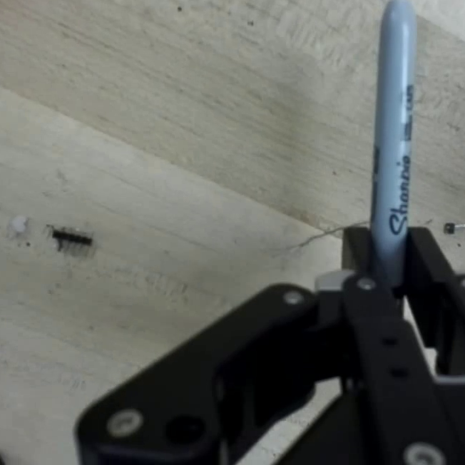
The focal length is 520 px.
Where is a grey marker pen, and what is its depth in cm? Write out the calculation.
Position in the image: (393, 141)
Endpoints: (373, 141), (410, 143)
Apparent size = √((410 − 373)² + (143 − 141)²) = 37 px
True size ≈ 1.1 cm
Distance from the camera = focal length × true size ÷ apparent size = 520 × 1.1 ÷ 37 = 15.5 cm
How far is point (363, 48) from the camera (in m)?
0.202
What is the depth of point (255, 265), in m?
0.224
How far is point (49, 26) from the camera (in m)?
0.191
